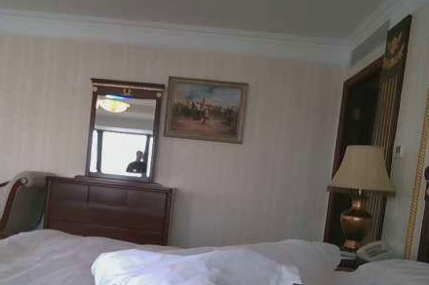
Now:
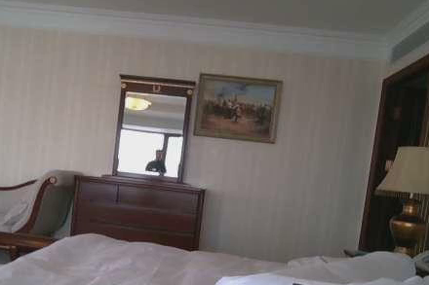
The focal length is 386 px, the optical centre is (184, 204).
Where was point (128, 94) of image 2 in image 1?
[100, 97]
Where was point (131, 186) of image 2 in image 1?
[101, 186]
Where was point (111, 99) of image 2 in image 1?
[83, 102]
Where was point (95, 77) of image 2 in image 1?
[67, 80]
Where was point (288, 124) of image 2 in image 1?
[254, 124]
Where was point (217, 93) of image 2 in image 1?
[186, 96]
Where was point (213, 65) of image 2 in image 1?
[181, 69]
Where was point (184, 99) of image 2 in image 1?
[154, 102]
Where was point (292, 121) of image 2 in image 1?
[259, 121]
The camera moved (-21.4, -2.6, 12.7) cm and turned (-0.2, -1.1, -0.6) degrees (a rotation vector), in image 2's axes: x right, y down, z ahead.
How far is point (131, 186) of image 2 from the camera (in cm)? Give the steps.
Match in image 1: (101, 186)
Lens distortion: small
Corrected for the turn = (101, 186) rotated by (0.2, 1.1, 0.6) degrees = (109, 184)
Shift in x = 109 - 131 = -22 px
Pixels from centre = 109 - 184 = -75 px
Depth = (focal length · move right - pixels from centre · move ahead) / shift = (386 · (-21.4) - (-75) · 12.7) / (-22) = (-8260.4 - (-952.5)) / (-22) = -7307.9 / (-22) = 332.2 cm
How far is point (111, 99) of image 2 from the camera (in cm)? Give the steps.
Match in image 1: (83, 102)
Lens distortion: small
Corrected for the turn = (83, 102) rotated by (0.2, 1.1, 0.6) degrees = (92, 100)
Shift in x = 92 - 111 = -19 px
Pixels from centre = 92 - 184 = -92 px
Depth = (focal length · move right - pixels from centre · move ahead) / shift = (386 · (-21.4) - (-92) · 12.7) / (-19) = (-8260.4 - (-1168.4)) / (-19) = -7092 / (-19) = 373.3 cm
